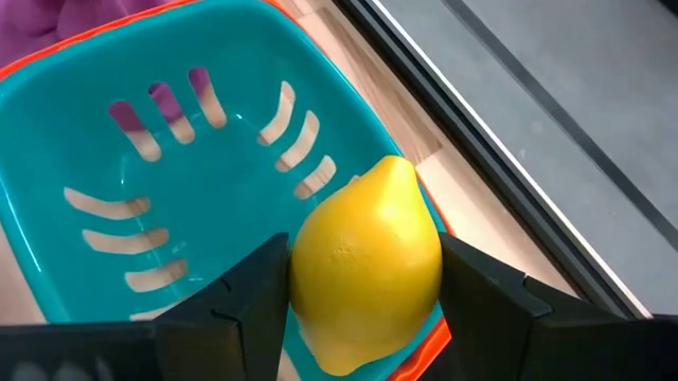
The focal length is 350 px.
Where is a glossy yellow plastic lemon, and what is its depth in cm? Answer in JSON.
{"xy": [364, 264], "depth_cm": 8.4}
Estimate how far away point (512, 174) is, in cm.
28.6
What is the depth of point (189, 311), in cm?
6.1
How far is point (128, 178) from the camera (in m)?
0.24
